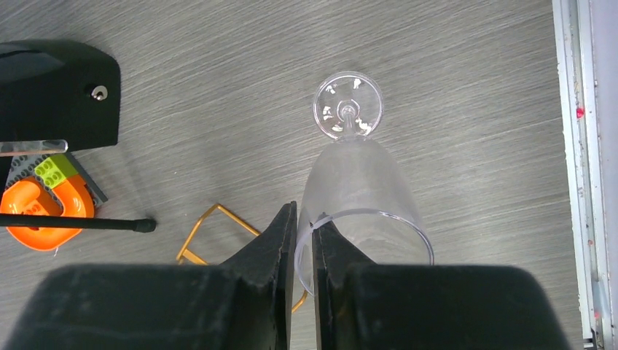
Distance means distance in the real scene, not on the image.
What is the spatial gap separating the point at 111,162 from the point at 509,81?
1.530 feet

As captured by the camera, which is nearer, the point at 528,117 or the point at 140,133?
the point at 528,117

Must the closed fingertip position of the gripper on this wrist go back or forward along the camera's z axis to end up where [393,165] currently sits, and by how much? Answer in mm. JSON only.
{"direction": "forward", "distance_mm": 190}

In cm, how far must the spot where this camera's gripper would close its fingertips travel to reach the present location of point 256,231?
26.6

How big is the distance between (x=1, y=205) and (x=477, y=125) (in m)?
0.595

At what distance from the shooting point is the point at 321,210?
0.416 feet

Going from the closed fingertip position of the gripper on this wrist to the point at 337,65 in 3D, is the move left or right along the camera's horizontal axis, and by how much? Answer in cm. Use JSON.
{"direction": "right", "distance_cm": 3.0}

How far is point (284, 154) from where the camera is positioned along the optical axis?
363 mm

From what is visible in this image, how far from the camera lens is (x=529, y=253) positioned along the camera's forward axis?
1.166ft

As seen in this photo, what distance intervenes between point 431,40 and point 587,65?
167mm

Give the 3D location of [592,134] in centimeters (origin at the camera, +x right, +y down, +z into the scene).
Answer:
(31.2, -4.6, 34.5)

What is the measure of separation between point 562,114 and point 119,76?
0.473m

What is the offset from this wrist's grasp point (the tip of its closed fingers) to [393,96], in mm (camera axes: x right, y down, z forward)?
(88, -98, 173)

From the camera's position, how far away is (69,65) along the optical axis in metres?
0.307

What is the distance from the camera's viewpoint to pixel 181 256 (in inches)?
17.18

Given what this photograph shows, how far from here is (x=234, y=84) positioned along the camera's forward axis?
34.4 centimetres

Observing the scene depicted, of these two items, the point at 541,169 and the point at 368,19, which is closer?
the point at 368,19

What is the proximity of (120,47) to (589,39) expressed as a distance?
48.8cm

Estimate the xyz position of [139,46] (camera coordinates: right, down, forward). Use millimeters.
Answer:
(-190, -144, 347)

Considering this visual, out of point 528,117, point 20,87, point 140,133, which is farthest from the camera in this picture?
point 140,133

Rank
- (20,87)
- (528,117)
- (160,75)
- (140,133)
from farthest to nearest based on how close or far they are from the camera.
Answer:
(140,133)
(160,75)
(528,117)
(20,87)

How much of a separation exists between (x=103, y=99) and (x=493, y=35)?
0.410 m

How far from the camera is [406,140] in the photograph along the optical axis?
1.102 ft

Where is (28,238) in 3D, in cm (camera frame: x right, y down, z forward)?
(-39.2, 8.7, 43.3)

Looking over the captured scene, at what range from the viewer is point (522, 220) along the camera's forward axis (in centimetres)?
34.5

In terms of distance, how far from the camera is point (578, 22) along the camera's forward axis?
30.0cm
